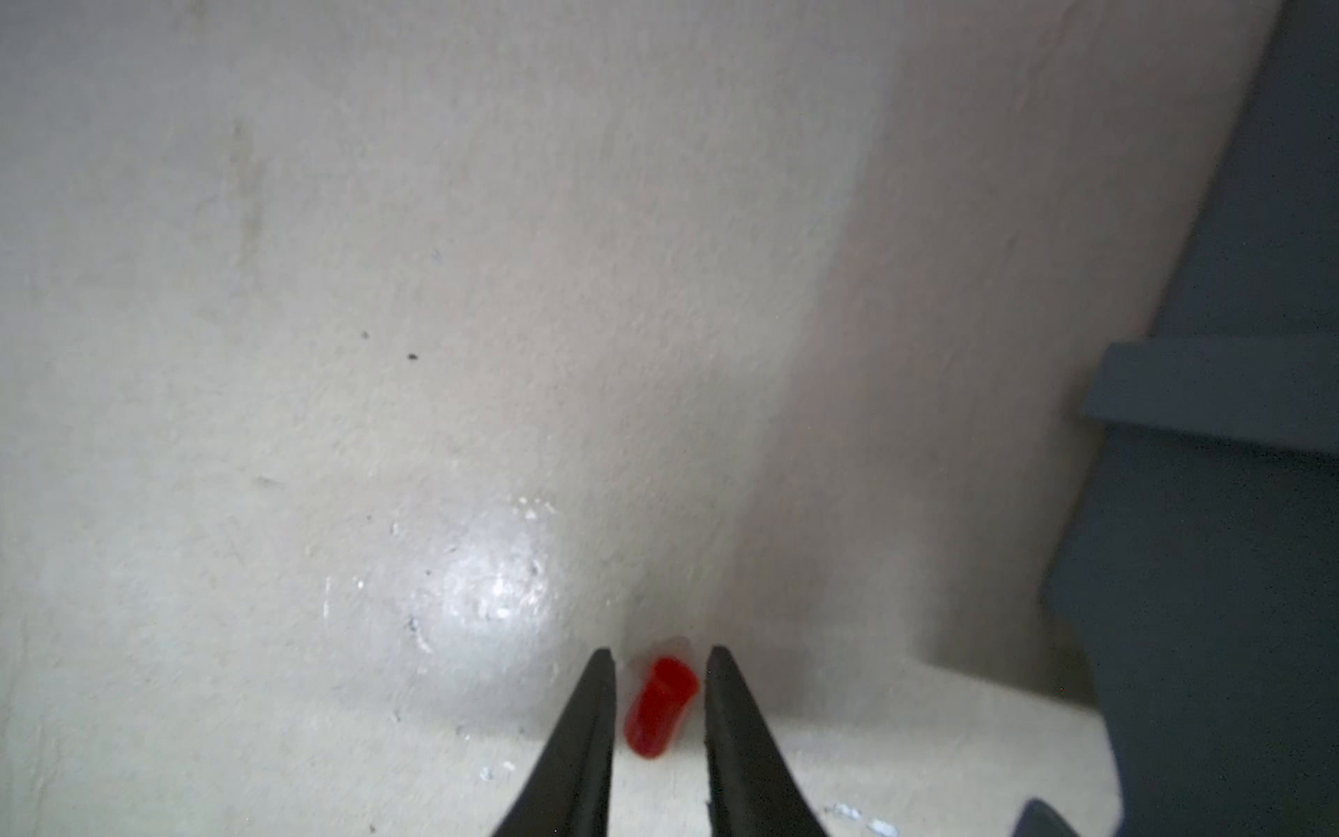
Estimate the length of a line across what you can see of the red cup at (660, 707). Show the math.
Physical span ~ 2.2 cm
Opposite edges: (637, 753), (683, 662)
Span in the image = sqrt((683 - 637)**2 + (753 - 662)**2) = 102 px
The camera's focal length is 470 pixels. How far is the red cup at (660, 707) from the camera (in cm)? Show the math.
Depth = focal length * physical span / span in the image = 470 * 2.2 / 102 = 10.1 cm
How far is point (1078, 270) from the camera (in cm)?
9.6
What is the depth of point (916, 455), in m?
0.102
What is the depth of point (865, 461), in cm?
10.2
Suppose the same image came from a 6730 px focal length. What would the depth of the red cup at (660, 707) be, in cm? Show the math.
Depth = focal length * physical span / span in the image = 6730 * 2.2 / 102 = 145.2 cm
